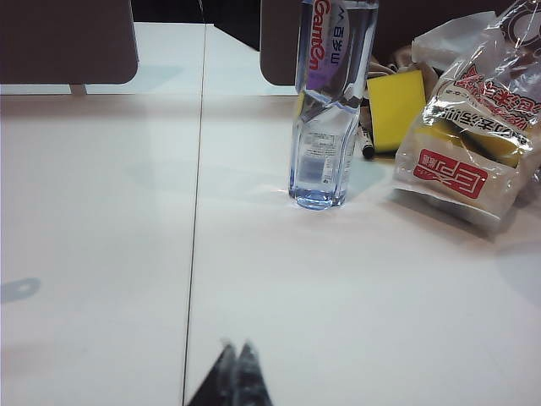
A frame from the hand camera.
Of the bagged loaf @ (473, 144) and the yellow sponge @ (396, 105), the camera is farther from the yellow sponge.
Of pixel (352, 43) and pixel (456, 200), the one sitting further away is pixel (456, 200).
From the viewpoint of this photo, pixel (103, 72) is 24.2 inches away.
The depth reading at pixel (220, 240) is 13.5 inches.
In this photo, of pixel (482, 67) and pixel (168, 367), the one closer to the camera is pixel (168, 367).
